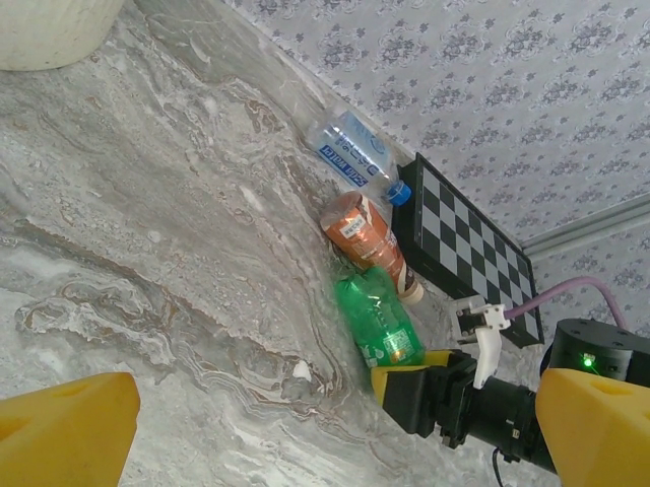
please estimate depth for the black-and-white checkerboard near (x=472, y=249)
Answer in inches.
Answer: Approx. 24.8 inches
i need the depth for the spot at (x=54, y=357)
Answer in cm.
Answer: Approx. 25.1 centimeters
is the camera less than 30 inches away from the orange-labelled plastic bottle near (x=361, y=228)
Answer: Yes
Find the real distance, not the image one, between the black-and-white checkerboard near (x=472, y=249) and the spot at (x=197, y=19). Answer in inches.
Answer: Approx. 19.5 inches
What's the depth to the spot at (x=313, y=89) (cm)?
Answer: Approx. 56.7 centimeters
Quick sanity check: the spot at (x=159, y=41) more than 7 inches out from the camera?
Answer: Yes
